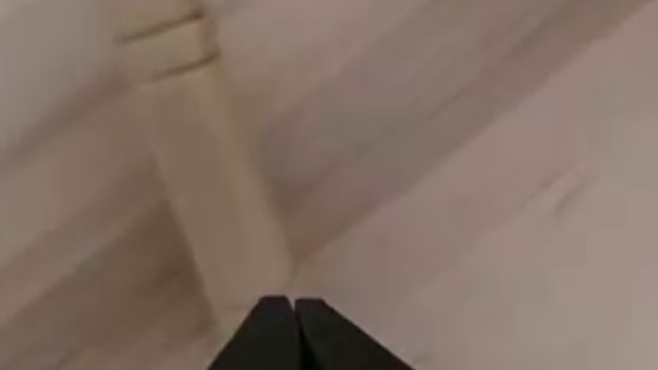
What's the camera's distance to the wooden tool handle at (186, 135)?
1. 2.4 inches
2. 5.0 inches
3. 1.2 inches
4. 0.6 inches
2.
What's the distance from my viewpoint to the point at (572, 284)?
1. 11.6 inches
2. 6.6 inches
2.
depth from camera for the point at (444, 1)
1. 6.1 inches
2. 3.1 inches
1.
